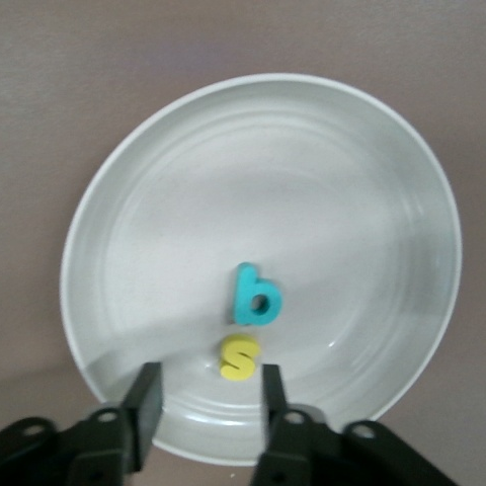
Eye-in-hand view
Relative to the jaws, the side-to-side position of the beige plate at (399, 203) is 95 millimeters to the right.
The depth of the beige plate is 205 millimeters.
